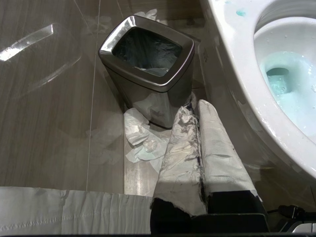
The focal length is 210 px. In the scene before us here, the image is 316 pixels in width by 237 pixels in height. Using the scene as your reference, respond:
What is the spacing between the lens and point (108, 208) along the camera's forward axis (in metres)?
0.303

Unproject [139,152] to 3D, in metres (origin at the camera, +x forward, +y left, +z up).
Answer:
(0.735, 0.059, -0.112)

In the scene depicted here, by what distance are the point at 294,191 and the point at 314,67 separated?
392 mm

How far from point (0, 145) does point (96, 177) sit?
10.49 inches

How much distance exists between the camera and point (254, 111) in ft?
1.113

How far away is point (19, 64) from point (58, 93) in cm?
9.0

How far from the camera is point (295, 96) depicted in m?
0.535

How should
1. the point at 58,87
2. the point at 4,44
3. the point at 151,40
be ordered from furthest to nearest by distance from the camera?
the point at 151,40
the point at 58,87
the point at 4,44

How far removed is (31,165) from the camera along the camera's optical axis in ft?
0.953

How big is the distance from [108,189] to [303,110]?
53.1 cm

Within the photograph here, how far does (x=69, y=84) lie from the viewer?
41.8 cm

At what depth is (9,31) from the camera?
0.282 m

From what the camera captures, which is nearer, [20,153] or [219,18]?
[20,153]

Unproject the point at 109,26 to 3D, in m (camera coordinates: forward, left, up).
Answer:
(0.766, 0.166, 0.322)

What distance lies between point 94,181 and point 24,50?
0.945 feet

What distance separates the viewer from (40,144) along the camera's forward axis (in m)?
0.315

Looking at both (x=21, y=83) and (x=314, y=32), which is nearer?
(x=21, y=83)

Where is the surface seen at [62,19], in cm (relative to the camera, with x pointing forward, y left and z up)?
(42.5, 18.1, 18.9)

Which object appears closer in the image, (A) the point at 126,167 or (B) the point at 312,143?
(B) the point at 312,143

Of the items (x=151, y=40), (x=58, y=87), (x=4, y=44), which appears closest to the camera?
(x=4, y=44)

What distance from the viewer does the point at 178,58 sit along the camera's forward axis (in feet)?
1.826

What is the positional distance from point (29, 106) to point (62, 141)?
91mm
